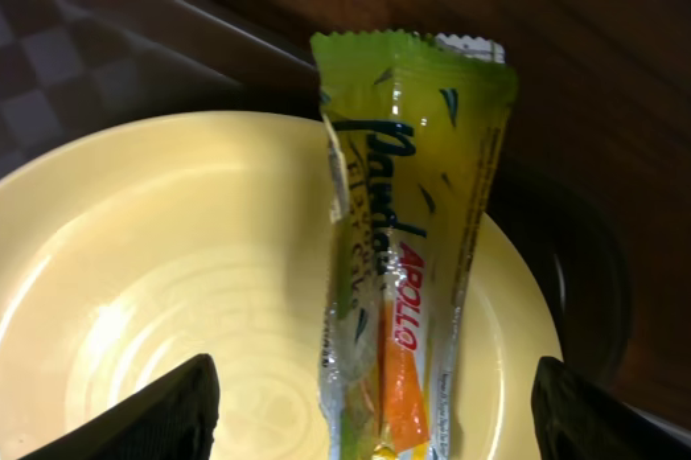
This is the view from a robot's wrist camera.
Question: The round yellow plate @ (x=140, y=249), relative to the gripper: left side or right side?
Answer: left

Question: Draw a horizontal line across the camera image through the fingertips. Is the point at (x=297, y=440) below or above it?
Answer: below

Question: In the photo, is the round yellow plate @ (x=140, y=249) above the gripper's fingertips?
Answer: yes

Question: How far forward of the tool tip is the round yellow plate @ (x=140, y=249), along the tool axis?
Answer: 3.8 centimetres

